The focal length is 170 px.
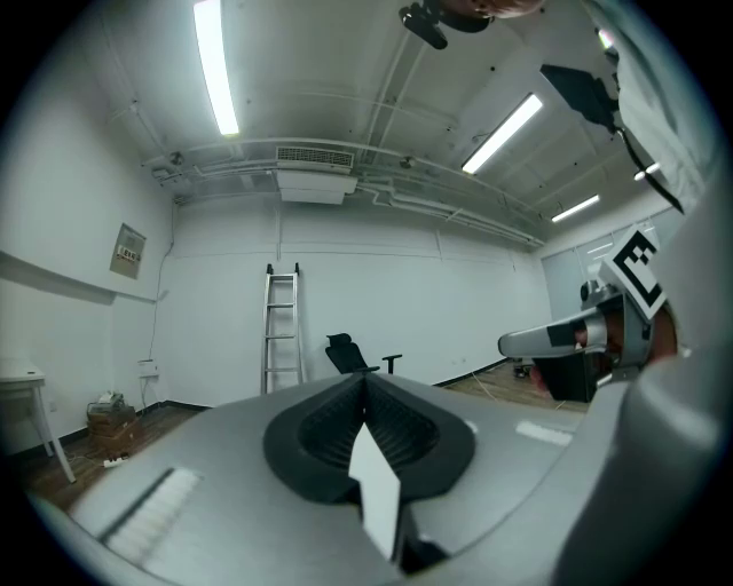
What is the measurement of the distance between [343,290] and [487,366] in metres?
2.801

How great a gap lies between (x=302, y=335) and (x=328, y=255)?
1023mm

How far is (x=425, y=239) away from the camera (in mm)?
2593

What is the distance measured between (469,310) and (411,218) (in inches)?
70.37

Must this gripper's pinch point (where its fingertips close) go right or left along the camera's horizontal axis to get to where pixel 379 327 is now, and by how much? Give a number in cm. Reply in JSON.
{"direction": "right", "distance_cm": 19.5}

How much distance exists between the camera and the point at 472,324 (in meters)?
2.551

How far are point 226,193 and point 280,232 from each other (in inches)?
38.43

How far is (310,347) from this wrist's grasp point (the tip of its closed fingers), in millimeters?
1958

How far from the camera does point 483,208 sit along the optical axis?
283.6 cm

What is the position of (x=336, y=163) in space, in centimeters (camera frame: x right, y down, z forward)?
(-28.8, -136.7, 156.4)

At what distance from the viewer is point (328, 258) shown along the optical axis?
2122 mm

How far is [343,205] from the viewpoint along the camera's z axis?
2.313 meters

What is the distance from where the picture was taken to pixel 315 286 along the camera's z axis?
2.018 metres

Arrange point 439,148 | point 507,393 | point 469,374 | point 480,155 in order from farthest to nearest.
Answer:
1. point 469,374
2. point 439,148
3. point 507,393
4. point 480,155

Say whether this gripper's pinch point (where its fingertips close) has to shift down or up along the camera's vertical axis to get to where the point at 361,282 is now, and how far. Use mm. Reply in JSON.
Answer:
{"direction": "up", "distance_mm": 179}

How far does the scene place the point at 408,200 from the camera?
6.616 feet

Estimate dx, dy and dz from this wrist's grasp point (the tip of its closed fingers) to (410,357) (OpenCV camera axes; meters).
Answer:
(0.618, 0.822, 2.057)

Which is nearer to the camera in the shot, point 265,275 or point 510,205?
point 265,275

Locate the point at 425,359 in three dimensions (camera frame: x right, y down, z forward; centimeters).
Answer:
(85.6, 94.3, 221.8)

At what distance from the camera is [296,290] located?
178.2 centimetres

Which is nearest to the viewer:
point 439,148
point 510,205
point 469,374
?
point 439,148

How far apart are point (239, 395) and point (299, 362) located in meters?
0.898

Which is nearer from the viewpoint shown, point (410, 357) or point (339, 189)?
point (339, 189)

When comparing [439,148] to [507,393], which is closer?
[507,393]

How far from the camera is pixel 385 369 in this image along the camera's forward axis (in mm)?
2051

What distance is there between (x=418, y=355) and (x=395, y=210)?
2196 millimetres

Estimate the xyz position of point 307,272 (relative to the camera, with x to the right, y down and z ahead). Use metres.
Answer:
(-0.676, -0.231, 2.021)
